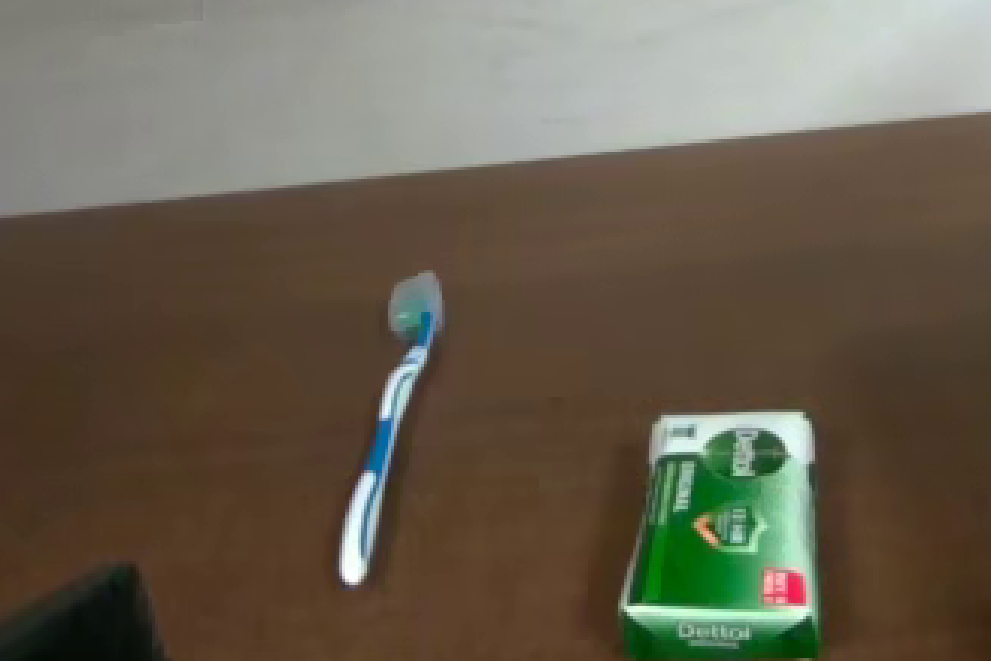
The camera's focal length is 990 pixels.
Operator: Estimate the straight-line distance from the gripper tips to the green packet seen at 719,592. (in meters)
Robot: 0.194 meters away.
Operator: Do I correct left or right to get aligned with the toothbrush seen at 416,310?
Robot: That's left.
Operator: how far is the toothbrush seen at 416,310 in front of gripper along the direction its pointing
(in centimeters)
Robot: 33.5 centimeters along the approach axis.
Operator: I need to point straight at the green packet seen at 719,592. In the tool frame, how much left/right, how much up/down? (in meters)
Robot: Move the gripper 0.023 meters to the right and 0.133 meters down.
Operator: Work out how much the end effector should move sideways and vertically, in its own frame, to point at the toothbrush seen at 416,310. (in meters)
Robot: The sideways and vertical offset from the gripper's axis to the toothbrush seen at 416,310 is 0.105 meters to the left and 0.150 meters down.
